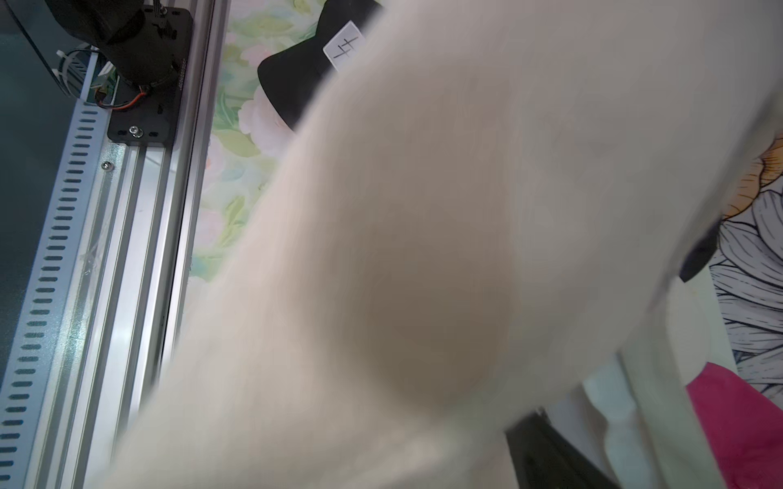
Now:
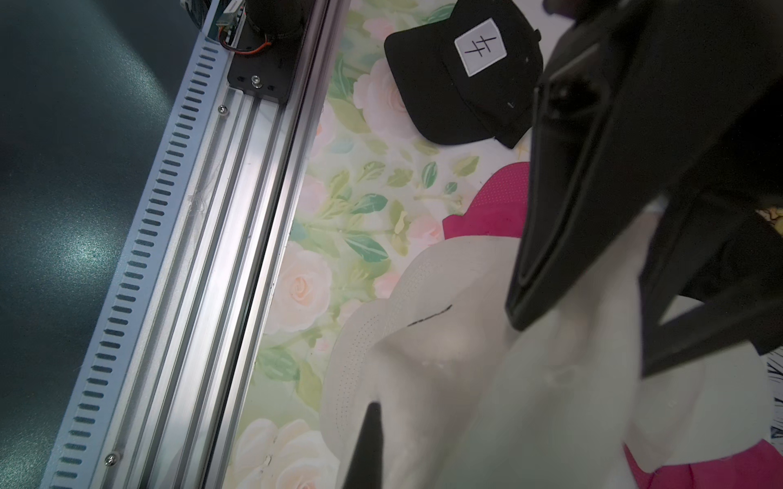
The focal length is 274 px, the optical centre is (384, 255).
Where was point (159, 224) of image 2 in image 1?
[53, 290]
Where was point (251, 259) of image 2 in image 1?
[152, 303]
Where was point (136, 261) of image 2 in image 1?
[33, 332]
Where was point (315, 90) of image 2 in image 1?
[199, 126]
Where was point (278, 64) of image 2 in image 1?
[158, 110]
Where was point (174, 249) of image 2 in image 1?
[72, 309]
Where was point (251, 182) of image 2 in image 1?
[146, 226]
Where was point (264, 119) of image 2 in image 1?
[153, 164]
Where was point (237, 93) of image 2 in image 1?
[121, 147]
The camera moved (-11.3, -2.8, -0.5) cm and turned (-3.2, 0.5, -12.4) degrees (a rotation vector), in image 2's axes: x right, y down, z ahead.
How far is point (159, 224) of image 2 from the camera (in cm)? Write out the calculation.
Match in image 1: (53, 290)
Lens distortion: small
With the camera's turn undone = (53, 290) rotated by (3.2, -0.5, 12.4) degrees = (48, 202)
Shift in x = 48 - 159 = -111 px
Pixels from centre = 48 - 384 = -336 px
Depth = (focal length * move right - pixels from centre * move ahead) / shift = (274 * (-11.3) - (-336) * (-0.5)) / (-111) = (-3096.2 - 168) / (-111) = -3264.2 / (-111) = 29.4 cm
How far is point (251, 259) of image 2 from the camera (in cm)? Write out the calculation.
Match in image 1: (152, 303)
Lens distortion: small
With the camera's turn undone = (152, 303) rotated by (3.2, -0.5, 12.4) degrees = (145, 237)
Shift in x = 145 - 251 = -106 px
Pixels from centre = 145 - 384 = -239 px
Depth = (focal length * move right - pixels from centre * move ahead) / shift = (274 * (-11.3) - (-239) * (-0.5)) / (-106) = (-3096.2 - 119.5) / (-106) = -3215.7 / (-106) = 30.3 cm
